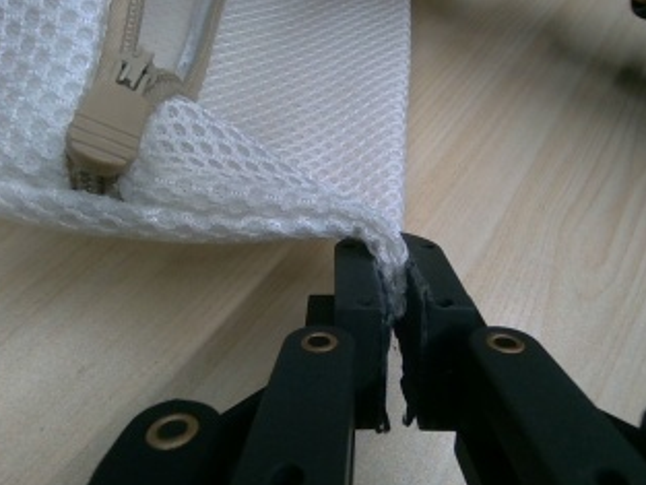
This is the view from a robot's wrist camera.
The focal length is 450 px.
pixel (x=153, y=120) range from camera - 108 millimetres
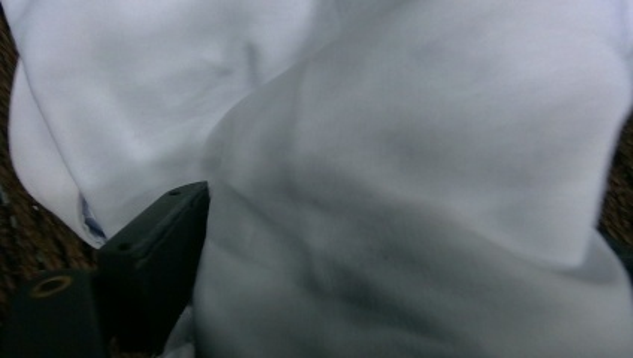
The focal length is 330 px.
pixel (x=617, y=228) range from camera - 122 millimetres
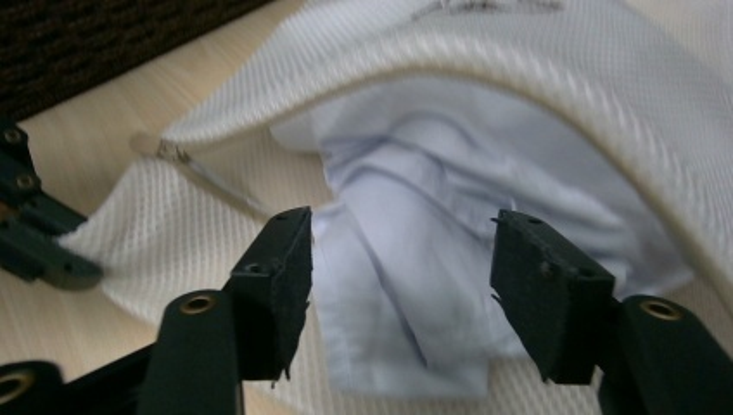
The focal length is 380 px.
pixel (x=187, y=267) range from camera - 184 millimetres
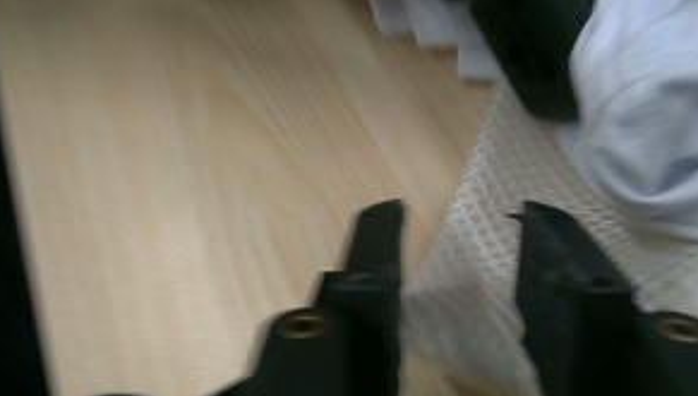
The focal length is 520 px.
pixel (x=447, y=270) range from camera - 121 millimetres
